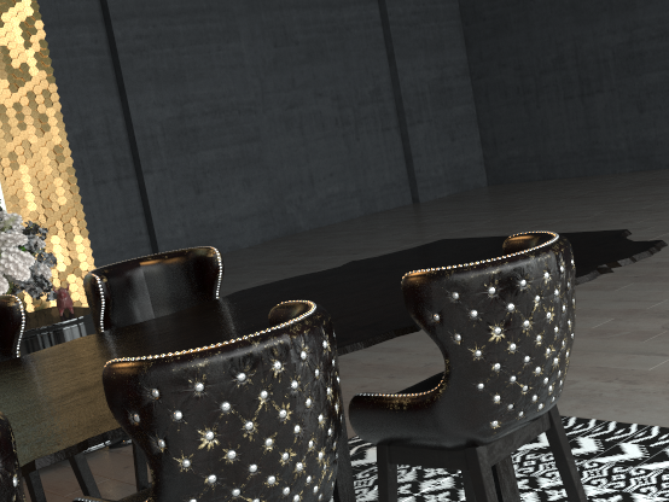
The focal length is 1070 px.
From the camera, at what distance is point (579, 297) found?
7.29 meters

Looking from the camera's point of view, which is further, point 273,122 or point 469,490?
point 273,122

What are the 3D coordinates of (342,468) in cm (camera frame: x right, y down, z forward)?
(3, 77, 379)

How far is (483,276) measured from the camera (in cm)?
235

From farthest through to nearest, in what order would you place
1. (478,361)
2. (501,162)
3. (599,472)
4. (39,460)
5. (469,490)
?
1. (501,162)
2. (599,472)
3. (469,490)
4. (478,361)
5. (39,460)

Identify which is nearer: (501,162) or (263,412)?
(263,412)

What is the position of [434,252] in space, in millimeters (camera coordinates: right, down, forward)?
(371, 7, 3965)

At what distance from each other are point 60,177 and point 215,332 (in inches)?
131

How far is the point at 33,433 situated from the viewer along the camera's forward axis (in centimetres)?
229

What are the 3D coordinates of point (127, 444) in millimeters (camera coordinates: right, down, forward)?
(-1073, 1009, 5639)

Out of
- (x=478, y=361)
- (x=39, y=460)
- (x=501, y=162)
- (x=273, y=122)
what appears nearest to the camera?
(x=39, y=460)

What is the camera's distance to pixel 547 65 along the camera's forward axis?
16625 mm

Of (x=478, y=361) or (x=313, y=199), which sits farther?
(x=313, y=199)

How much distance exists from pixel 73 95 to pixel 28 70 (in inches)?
305

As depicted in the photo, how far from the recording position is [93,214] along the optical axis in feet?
45.0

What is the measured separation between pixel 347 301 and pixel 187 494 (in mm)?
1338

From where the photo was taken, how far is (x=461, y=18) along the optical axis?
58.3 ft

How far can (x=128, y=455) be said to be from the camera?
215 inches

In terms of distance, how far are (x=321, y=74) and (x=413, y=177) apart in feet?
7.52

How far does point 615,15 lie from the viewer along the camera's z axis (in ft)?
50.9

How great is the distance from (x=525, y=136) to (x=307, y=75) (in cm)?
382

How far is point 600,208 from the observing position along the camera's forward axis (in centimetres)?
1212

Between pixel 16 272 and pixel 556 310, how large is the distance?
3.31 meters
